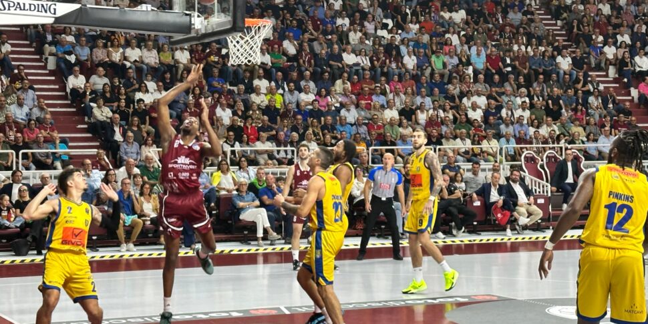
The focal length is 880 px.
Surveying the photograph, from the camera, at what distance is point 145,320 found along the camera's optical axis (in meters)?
9.22

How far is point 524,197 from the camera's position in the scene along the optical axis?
18.1m

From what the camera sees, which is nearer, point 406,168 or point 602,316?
point 602,316

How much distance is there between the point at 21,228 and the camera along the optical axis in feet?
47.5

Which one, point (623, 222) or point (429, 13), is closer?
point (623, 222)

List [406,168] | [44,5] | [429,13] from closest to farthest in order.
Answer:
1. [44,5]
2. [406,168]
3. [429,13]

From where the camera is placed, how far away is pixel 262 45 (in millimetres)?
21984

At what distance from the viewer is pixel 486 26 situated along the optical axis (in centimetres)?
2683

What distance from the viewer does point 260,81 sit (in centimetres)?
2120

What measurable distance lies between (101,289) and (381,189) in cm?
496

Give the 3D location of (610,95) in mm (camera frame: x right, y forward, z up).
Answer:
(8320, 25625, 1922)

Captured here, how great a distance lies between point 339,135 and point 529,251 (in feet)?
20.2

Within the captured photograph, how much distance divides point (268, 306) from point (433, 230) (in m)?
7.55

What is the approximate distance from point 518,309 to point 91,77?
1257 cm

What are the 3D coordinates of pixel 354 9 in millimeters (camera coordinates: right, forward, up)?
(880, 25531, 4430)

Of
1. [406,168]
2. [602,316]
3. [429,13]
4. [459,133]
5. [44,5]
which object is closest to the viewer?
[602,316]

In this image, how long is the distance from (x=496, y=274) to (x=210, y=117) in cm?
881

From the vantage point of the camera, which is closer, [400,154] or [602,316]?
[602,316]

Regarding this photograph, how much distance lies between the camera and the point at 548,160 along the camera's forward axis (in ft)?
69.2

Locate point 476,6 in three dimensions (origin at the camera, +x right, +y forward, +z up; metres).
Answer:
(4.77, 27.53, 4.86)

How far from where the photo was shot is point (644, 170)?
19672mm

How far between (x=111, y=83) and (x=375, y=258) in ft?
27.0

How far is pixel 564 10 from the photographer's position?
2944 cm
